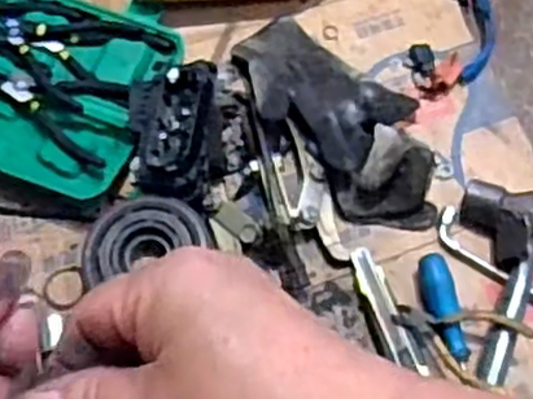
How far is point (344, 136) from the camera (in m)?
0.814
